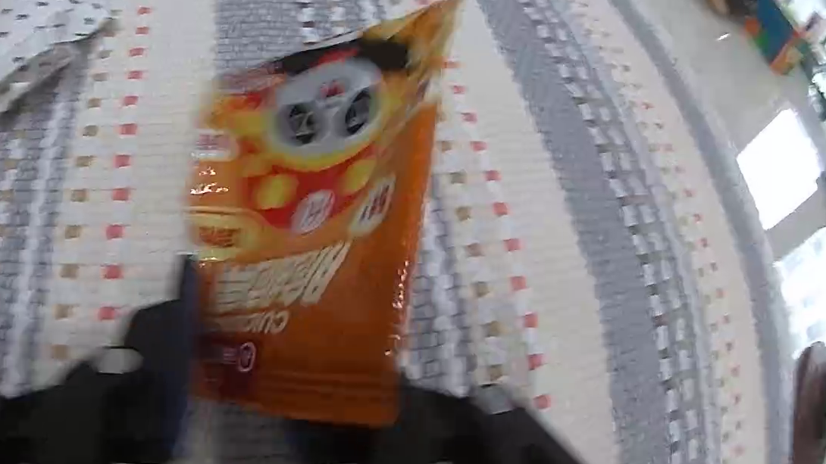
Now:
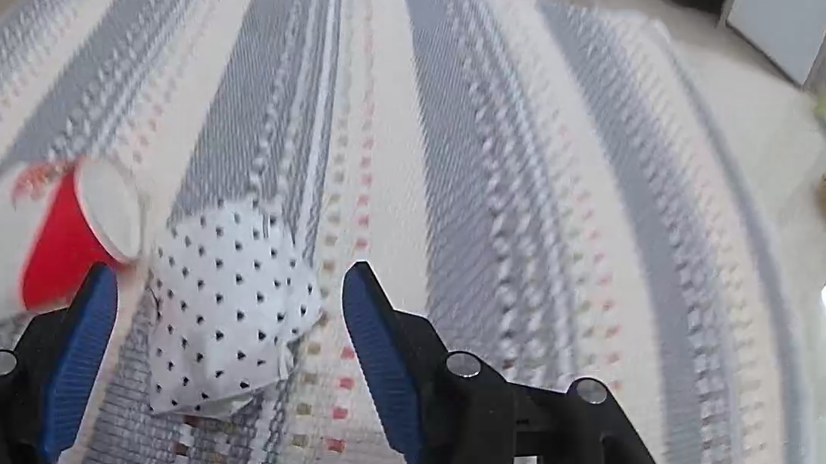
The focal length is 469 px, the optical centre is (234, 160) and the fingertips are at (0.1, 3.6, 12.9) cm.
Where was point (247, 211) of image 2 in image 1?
out of view
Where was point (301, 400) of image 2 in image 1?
[90, 97]
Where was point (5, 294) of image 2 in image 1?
out of view
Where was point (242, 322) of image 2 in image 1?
[22, 20]
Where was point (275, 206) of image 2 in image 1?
out of view
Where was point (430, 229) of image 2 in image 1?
out of view
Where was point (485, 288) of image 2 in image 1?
out of view
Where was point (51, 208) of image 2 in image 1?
out of view
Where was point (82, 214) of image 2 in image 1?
out of view
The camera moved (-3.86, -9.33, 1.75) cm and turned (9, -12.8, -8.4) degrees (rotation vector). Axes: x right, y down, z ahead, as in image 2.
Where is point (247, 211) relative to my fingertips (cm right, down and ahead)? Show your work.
In image 1: out of view, so can't triangulate
Depth by eye ≈ 21.3 cm
Right of the camera = (x − centre x) × depth ÷ focal length = (247 − 234) × 21.3 ÷ 469 = 0.6 cm
Down from the camera = (y − centre y) × depth ÷ focal length = (211 − 160) × 21.3 ÷ 469 = 2.3 cm
Offset = (right, down, depth) − fingertips = (0.6, 2.3, 21.3) − (0.1, 3.6, 12.9) = (0.5, -1.3, 8.4) cm
Between the fingers? no
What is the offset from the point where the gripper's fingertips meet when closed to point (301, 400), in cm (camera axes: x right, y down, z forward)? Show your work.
In image 1: (90, 97)
Lens distortion: too large to triangulate
Depth by eye ≈ 16.1 cm
Right of the camera ≈ 2.5 cm
Down from the camera ≈ 9.2 cm
Offset = (right, down, depth) − fingertips = (2.5, 9.2, 16.1) − (0.1, 3.6, 12.9) = (2.4, 5.6, 3.2) cm
Between the fingers? no
